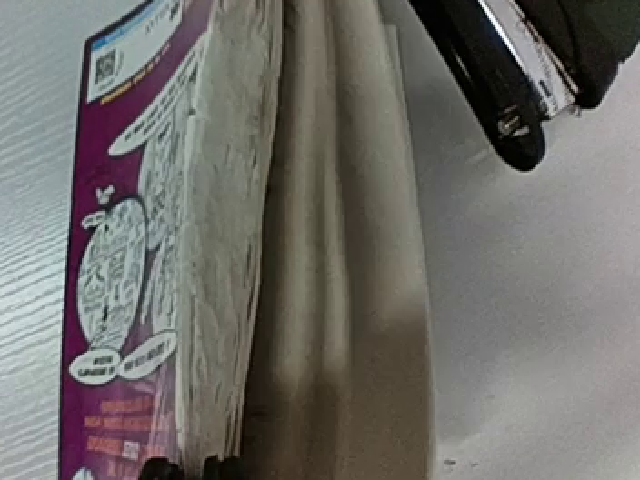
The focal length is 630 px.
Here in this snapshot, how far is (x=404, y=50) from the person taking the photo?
0.277 meters

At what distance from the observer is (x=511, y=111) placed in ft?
0.869

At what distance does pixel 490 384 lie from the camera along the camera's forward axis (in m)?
0.288

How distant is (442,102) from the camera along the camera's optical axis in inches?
11.04

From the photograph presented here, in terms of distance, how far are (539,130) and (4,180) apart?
238mm

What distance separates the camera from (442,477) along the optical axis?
11.31 inches

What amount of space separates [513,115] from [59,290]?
214 mm

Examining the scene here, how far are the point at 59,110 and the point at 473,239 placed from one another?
0.645ft

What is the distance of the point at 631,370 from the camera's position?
0.300 meters

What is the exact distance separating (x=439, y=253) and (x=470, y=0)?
0.372 ft

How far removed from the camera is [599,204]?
0.963ft

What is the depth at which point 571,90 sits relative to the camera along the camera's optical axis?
26.8 centimetres

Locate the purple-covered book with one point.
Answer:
(130, 313)

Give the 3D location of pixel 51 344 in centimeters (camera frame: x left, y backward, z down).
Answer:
(11.8, -26.0, 4.9)

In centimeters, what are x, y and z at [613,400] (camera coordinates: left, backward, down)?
(-15.4, -29.9, 8.5)
